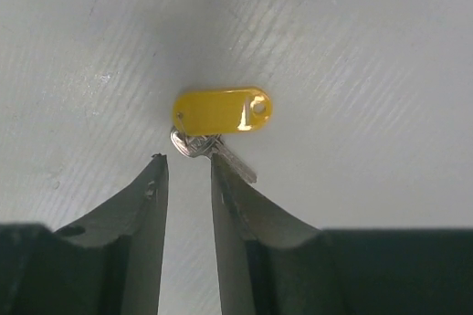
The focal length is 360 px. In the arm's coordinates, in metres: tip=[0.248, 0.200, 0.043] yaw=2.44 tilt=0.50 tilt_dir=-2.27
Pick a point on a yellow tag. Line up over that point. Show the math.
Yellow tag: at (221, 109)
Where the gripper would land: (189, 134)
Offset right in the picture ≈ 0.015 m
Offset up in the picture ≈ 0.014 m
Picture right, in the arm's axes = (cos(yaw), sin(yaw)) = (cos(2.44), sin(2.44)) = (-0.764, 0.645)
Picture up, in the arm's axes = (-sin(yaw), cos(yaw)) = (-0.645, -0.764)
Move = offset right * picture right + offset up * picture up = 0.015 * (-0.764, 0.645) + 0.014 * (-0.645, -0.764) = (-0.020, -0.001) m
New position = tip + move = (0.248, 0.200) + (-0.020, -0.001) = (0.228, 0.199) m
Distance to move = sqrt((-0.020)^2 + (-0.001)^2) = 0.02002 m
Lined up to begin with (within 0.02 m)? 0.02002 >= 0.02, so no
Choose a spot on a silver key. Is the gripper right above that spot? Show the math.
Silver key: at (214, 147)
Where the gripper would land: (189, 134)
Offset right in the picture ≈ 0.012 m
Offset up in the picture ≈ -0.010 m
Picture right, in the arm's axes = (cos(yaw), sin(yaw)) = (cos(2.44), sin(2.44)) = (-0.764, 0.645)
Picture up, in the arm's axes = (-sin(yaw), cos(yaw)) = (-0.645, -0.764)
Move = offset right * picture right + offset up * picture up = 0.012 * (-0.764, 0.645) + (-0.010) * (-0.645, -0.764) = (-0.003, 0.015) m
New position = tip + move = (0.248, 0.200) + (-0.003, 0.015) = (0.245, 0.215) m
Distance to move = sqrt((-0.003)^2 + 0.015^2) = 0.015 m
Lined up (within 0.02 m)? 0.015 < 0.02, so yes
